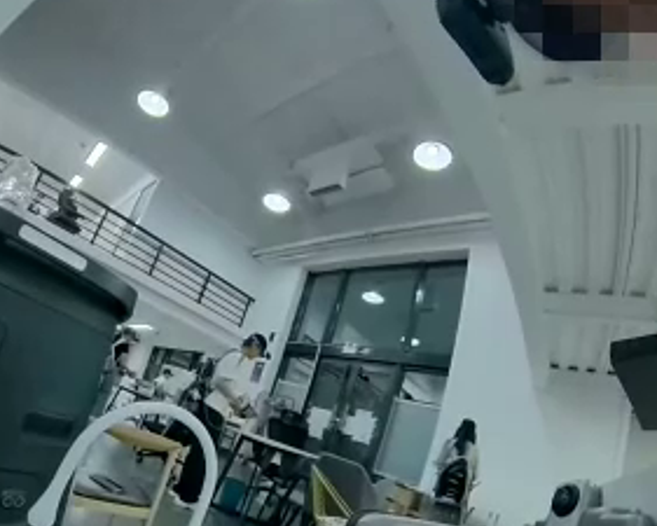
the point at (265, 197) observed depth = 627.8 cm
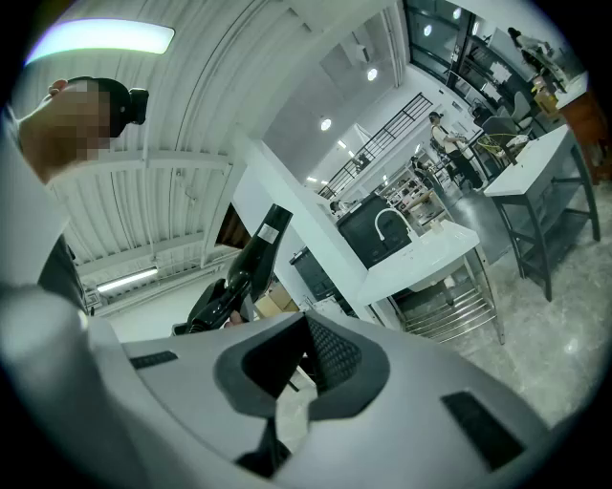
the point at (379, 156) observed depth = 491.2 cm
